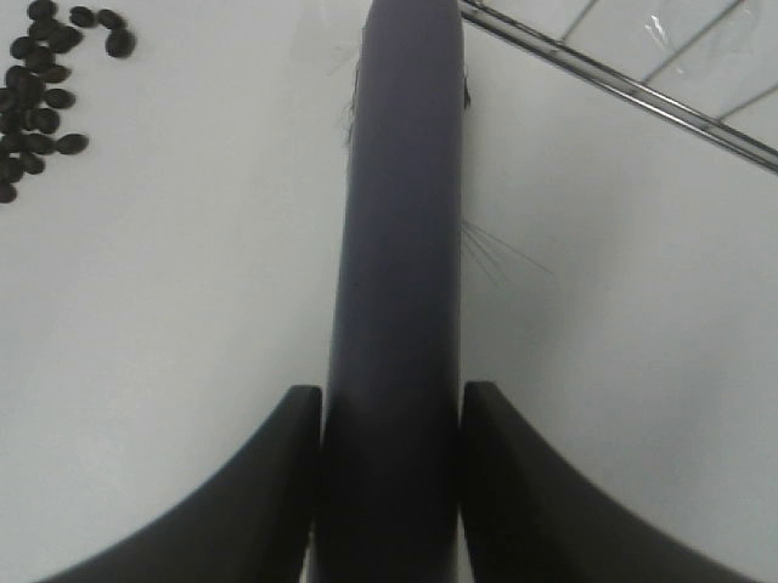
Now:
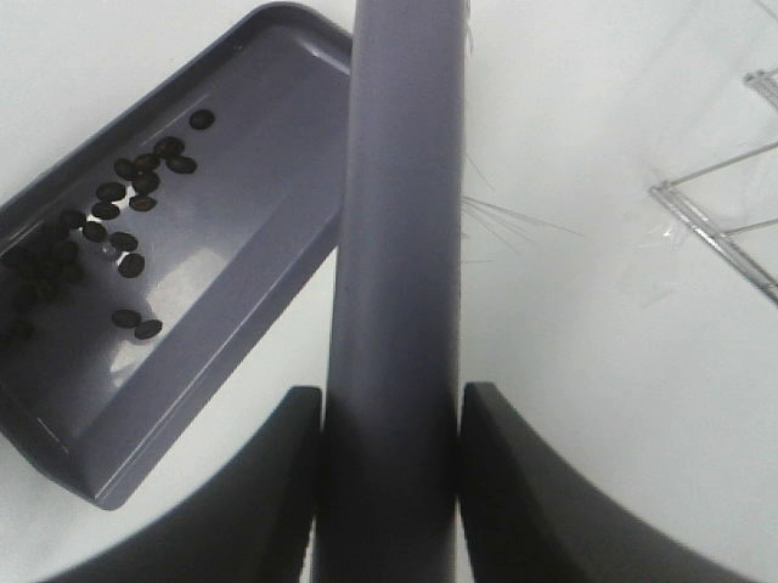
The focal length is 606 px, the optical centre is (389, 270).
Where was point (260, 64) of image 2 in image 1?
out of view
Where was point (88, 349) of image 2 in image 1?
out of view
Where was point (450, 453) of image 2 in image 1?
on the gripper
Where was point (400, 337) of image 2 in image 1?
moved
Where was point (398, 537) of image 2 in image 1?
moved
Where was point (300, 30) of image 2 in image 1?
out of view
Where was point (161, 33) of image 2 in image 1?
out of view
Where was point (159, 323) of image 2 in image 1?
out of view
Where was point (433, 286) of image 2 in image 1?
moved
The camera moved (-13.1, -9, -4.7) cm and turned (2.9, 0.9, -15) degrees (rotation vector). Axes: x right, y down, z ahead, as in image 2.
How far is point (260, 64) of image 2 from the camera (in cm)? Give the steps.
In image 1: out of view, so can't triangulate
Estimated depth ≈ 26.3 cm
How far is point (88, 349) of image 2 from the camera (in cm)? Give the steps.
In image 1: out of view, so can't triangulate
Estimated depth ≈ 24.9 cm
